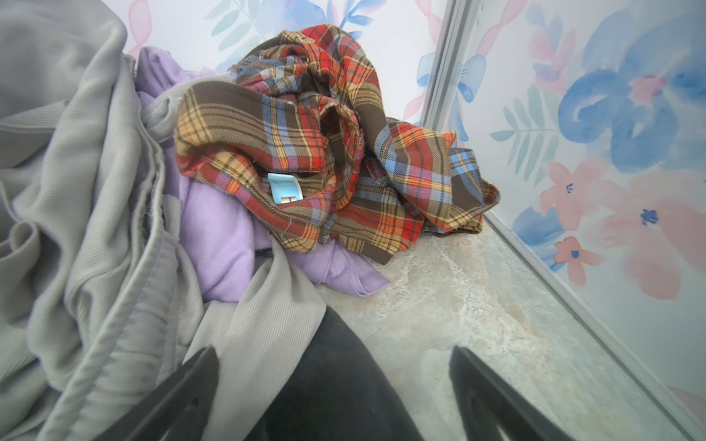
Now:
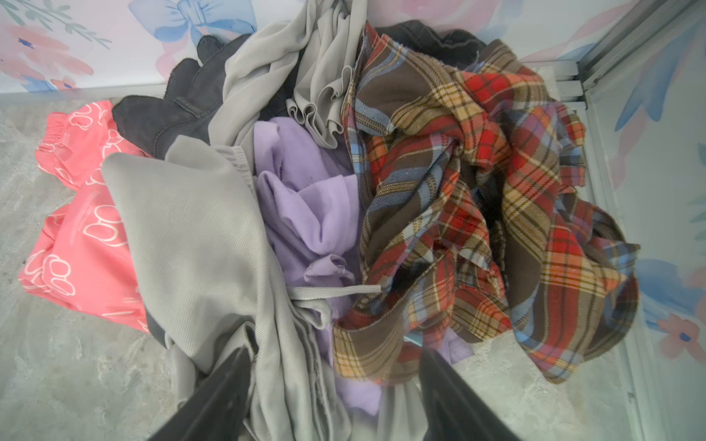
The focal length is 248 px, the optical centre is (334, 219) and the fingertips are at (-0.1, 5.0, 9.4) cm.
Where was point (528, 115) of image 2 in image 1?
[342, 39]
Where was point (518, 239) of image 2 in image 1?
[361, 103]
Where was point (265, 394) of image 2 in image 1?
[60, 140]
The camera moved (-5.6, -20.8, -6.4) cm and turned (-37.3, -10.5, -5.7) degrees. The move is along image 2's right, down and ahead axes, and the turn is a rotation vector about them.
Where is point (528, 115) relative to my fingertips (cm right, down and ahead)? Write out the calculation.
In image 1: (342, 39)
Lens distortion: small
Corrected for the turn = (342, 39) rotated by (37.3, 10.5, 5.7) degrees = (526, -647)
Disparity in y = -647 − 115 = -762 px
Pixels from centre = -647 − 219 = -866 px
Depth = (focal length × move down − pixels from centre × move ahead) / disparity = (248 × (-20.8) − (-866) × (-6.4)) / (-762) = (-5158.4 − 5542.4) / (-762) = -10700.8 / (-762) = 14.0 cm
Right of the camera ≈ 11.1 cm
Down from the camera ≈ -5.5 cm
Offset = (right, down, depth) − fingertips = (11.1, -5.5, 14.0) − (-0.1, 5.0, 9.4) = (11.2, -10.5, 4.6) cm
Between the fingers? no
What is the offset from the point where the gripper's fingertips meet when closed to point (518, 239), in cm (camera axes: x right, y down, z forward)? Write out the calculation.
In image 1: (361, 103)
Lens distortion: small
Corrected for the turn = (361, 103) rotated by (37.3, 10.5, 5.7) degrees = (501, -271)
Disparity in y = -271 − 239 = -510 px
Pixels from centre = -271 − 219 = -490 px
Depth = (focal length × move down − pixels from centre × move ahead) / disparity = (248 × (-20.8) − (-490) × (-6.4)) / (-510) = (-5158.4 − 3136) / (-510) = -8294.4 / (-510) = 16.3 cm
Right of the camera ≈ 12.2 cm
Down from the camera ≈ 1.2 cm
Offset = (right, down, depth) − fingertips = (12.2, 1.2, 16.3) − (-0.1, 5.0, 9.4) = (12.3, -3.8, 6.9) cm
Between the fingers? no
